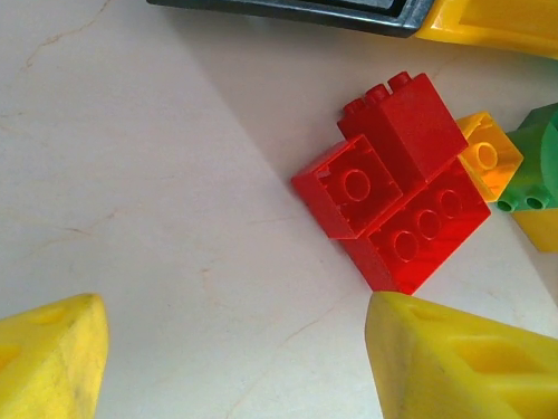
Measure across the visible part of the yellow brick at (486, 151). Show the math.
Real size ≈ 3.7 cm
Endpoints: (466, 117), (507, 185)
Size in pixels = √((507 - 466)² + (185 - 117)²) = 79 px
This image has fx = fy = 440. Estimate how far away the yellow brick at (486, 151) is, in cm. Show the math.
Distance = focal length × real size / size in pixels = 440 × 3.7 / 79 = 20.6 cm
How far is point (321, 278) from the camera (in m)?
0.189
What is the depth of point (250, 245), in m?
0.182
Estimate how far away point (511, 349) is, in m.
0.068
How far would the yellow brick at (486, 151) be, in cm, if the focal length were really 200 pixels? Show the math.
Distance = focal length × real size / size in pixels = 200 × 3.7 / 79 = 9.4 cm
